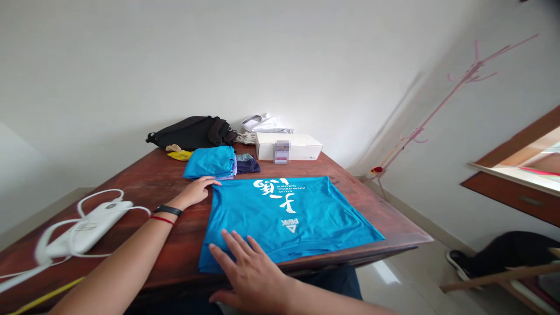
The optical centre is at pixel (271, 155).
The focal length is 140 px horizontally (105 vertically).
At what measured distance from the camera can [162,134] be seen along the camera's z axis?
716mm

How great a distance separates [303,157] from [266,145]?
8.54 inches

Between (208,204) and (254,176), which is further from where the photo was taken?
(254,176)

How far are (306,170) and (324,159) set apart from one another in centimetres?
24.1

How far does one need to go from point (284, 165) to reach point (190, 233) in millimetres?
484

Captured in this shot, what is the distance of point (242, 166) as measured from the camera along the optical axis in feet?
2.009

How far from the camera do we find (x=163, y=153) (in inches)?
27.25

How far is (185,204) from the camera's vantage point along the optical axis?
1.200ft

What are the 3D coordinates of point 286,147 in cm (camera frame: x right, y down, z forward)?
(7.5, -5.2, 67.8)

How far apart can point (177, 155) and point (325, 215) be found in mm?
707

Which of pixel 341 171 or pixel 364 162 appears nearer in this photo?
pixel 341 171

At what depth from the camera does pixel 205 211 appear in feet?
1.327

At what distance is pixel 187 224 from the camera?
0.359 meters

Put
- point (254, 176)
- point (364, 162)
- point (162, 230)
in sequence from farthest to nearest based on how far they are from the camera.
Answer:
point (364, 162) > point (254, 176) > point (162, 230)

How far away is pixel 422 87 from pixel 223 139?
1612mm

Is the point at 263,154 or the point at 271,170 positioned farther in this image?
the point at 263,154

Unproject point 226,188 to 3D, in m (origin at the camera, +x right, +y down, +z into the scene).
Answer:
(-0.160, 0.156, 0.487)

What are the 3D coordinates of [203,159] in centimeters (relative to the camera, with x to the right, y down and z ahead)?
(-28.2, 1.9, 56.5)

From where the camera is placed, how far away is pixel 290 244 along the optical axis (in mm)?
329

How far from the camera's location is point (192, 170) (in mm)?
503

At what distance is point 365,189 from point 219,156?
0.653 meters

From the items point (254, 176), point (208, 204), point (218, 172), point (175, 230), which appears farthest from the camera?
point (254, 176)

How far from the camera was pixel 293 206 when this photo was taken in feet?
1.451
